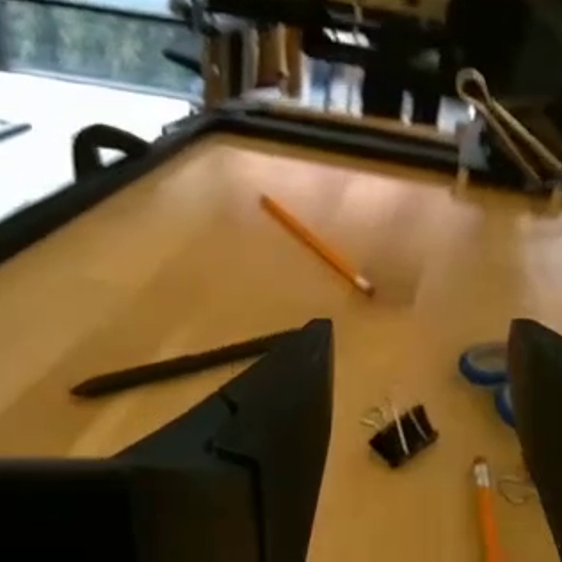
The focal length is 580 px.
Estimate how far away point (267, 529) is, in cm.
6.2
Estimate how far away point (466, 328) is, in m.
0.41
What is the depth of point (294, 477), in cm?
7.4
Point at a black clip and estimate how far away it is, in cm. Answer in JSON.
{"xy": [401, 434], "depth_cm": 29.6}
